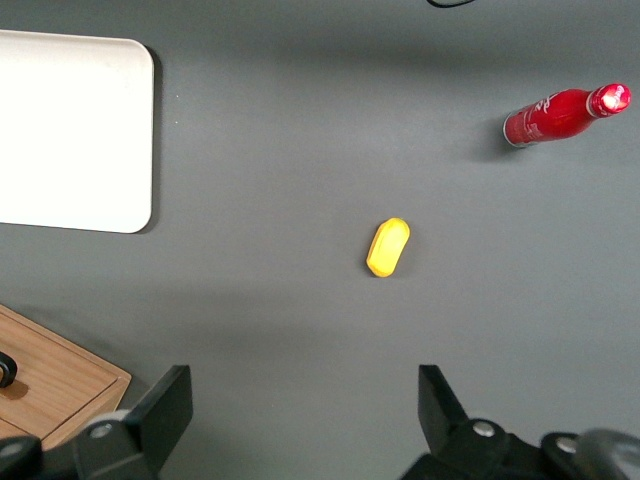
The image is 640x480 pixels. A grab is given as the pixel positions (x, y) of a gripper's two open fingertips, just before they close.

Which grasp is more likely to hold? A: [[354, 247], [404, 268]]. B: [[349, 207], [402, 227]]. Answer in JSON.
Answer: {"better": "A", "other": "finger_hits_object"}

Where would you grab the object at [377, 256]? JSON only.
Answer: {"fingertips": [[366, 236], [404, 253]]}

